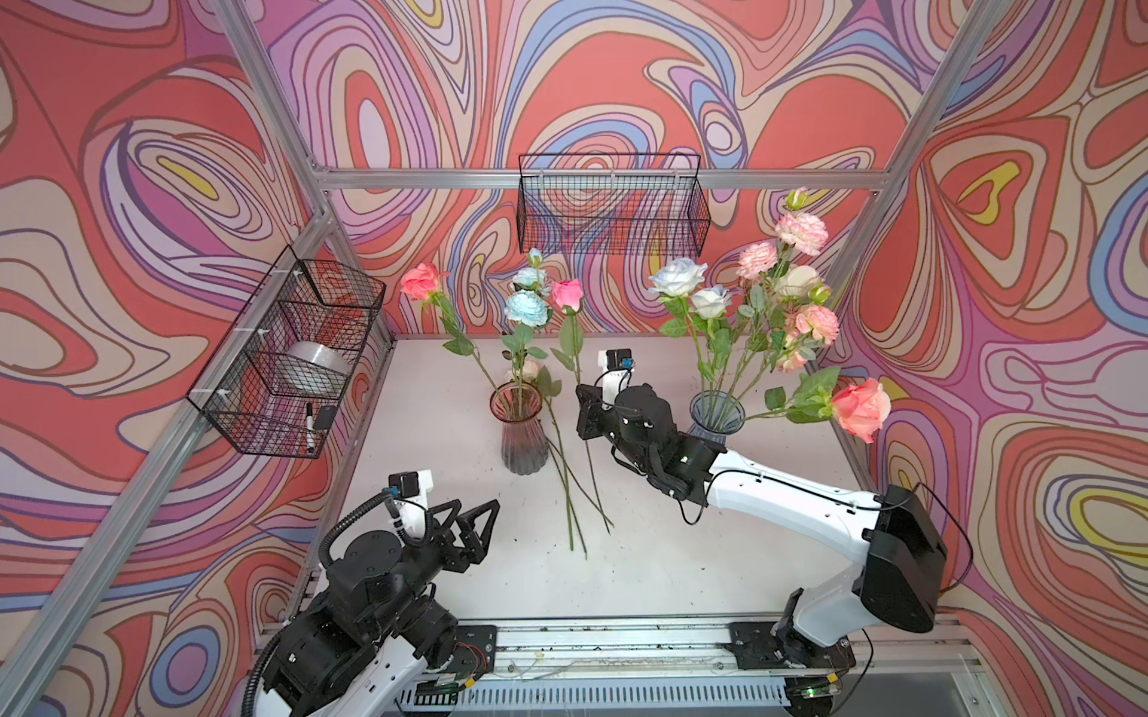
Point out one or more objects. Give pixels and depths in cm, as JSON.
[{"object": "blue white rose stem", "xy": [708, 305], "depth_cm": 74.4}, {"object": "pink carnation stem", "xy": [766, 262], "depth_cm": 69.9}, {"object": "red pink rose stem", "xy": [420, 282], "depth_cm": 73.5}]
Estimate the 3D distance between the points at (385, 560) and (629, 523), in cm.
54.1
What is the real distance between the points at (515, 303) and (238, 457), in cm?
52.9
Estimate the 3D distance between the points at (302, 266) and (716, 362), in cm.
80.0
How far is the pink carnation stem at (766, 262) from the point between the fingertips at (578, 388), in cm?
36.8
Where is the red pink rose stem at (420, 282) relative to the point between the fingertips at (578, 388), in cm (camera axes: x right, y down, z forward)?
-26.5, -17.8, -3.2
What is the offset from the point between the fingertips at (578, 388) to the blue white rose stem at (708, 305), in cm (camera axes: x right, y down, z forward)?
22.0, -14.1, -2.3
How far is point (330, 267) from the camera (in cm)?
83.9
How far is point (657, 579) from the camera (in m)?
0.828
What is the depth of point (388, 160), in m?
0.906
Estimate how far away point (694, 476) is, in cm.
55.4
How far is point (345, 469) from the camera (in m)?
1.027
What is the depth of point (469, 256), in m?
1.086
